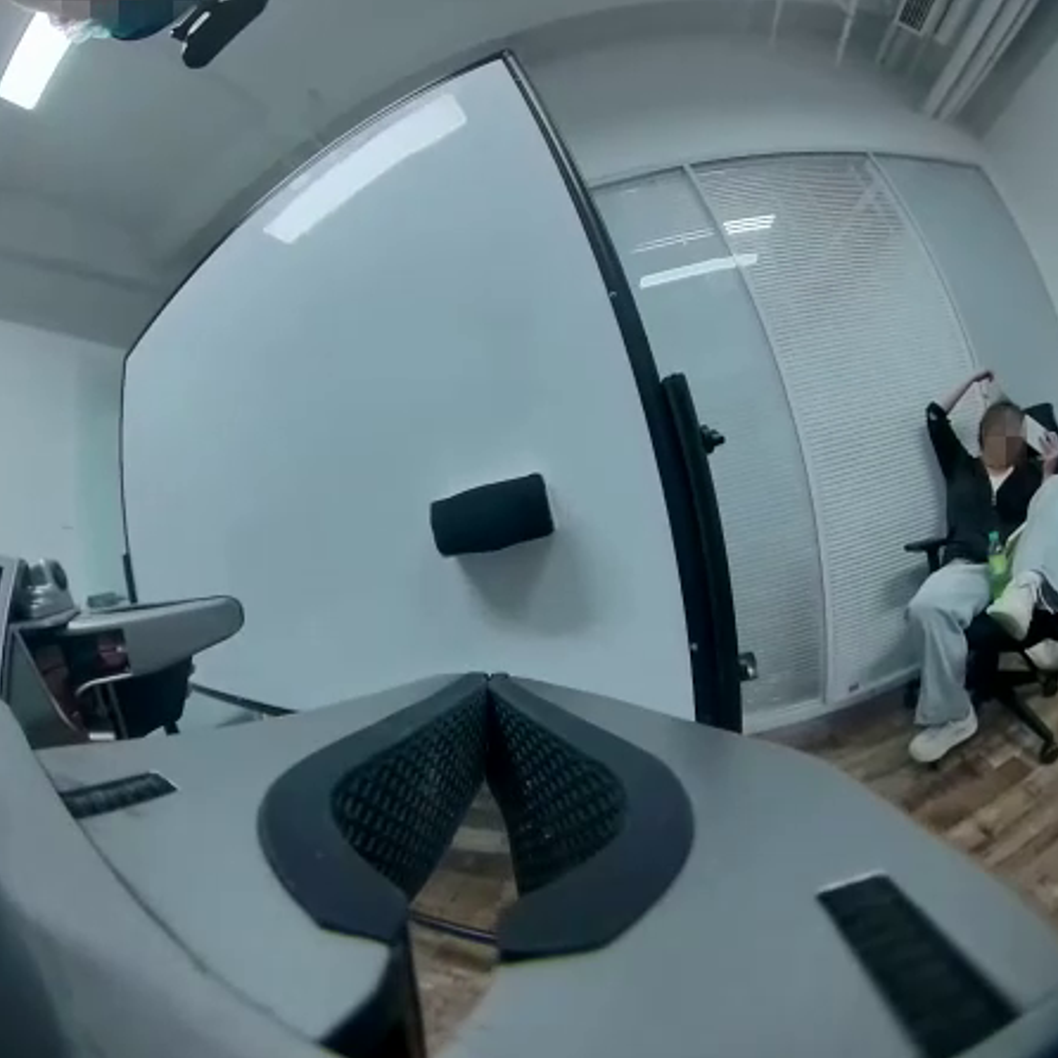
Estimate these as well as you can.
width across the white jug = not in this picture
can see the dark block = yes
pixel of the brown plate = not in view
